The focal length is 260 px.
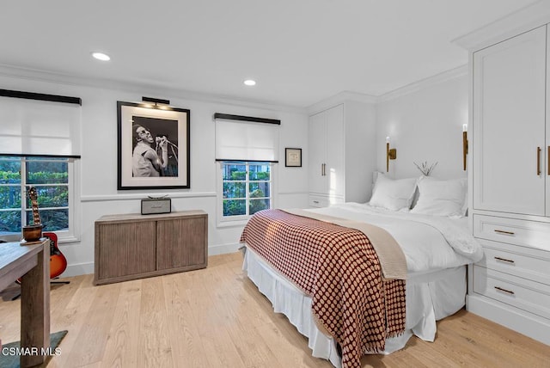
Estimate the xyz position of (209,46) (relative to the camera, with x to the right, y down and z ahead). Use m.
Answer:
(-0.64, -1.33, 2.56)

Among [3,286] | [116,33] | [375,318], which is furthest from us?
[116,33]

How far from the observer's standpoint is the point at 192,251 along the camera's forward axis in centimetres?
350

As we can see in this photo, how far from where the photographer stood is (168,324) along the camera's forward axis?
2.21 metres

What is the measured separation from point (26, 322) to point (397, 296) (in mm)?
2504

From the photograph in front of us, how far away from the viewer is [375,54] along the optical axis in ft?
8.95

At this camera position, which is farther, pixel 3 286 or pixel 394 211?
pixel 394 211

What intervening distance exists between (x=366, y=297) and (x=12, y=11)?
3.28m

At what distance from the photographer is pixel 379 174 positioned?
407cm

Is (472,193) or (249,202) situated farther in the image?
(249,202)

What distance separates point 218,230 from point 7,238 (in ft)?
7.86

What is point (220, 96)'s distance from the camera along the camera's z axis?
4.11 m

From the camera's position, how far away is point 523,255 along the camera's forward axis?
2070 millimetres

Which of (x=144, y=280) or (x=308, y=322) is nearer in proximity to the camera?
(x=308, y=322)

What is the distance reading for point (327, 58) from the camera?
281cm

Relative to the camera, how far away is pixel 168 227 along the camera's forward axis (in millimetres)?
3383

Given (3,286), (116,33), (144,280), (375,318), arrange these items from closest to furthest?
(3,286), (375,318), (116,33), (144,280)

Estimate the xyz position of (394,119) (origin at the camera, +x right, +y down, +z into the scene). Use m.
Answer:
(1.78, -0.97, 3.96)

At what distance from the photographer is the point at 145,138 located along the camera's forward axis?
3.67 meters

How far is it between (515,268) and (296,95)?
3.26 metres

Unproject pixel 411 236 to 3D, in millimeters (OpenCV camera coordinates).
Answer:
(1075, 417, 2090)

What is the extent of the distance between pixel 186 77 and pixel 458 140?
3.41m

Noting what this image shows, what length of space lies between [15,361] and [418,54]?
13.8ft
